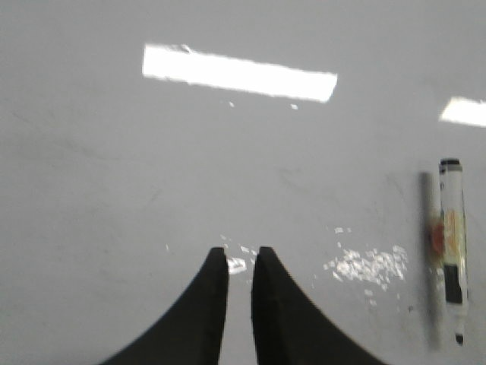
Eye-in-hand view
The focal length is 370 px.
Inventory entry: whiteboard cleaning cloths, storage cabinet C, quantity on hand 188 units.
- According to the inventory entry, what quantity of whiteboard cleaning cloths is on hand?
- The quantity on hand is 188 units.
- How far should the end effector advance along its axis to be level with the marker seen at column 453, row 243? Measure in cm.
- About 14.7 cm.
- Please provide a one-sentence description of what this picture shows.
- A slender pen-like object with white, orange and black sections lies at the right of a grey, reflective surface, while two dark gripper fingers extend into view from the bottom.
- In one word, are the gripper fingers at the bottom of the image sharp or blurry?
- Blurry
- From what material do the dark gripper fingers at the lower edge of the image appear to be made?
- Possibly black plastic or rubber
